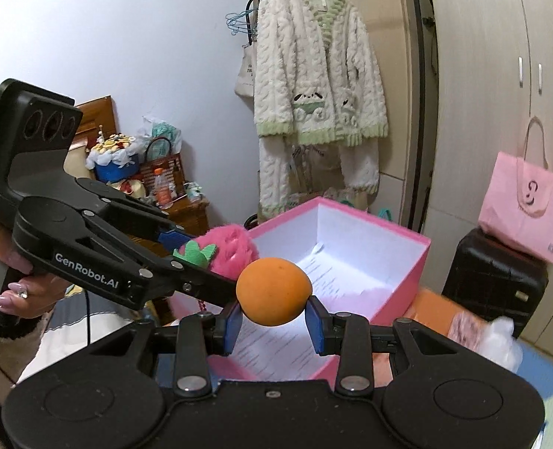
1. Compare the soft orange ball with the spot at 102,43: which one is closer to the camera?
the soft orange ball
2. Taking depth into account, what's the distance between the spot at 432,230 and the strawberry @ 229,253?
106.5 centimetres
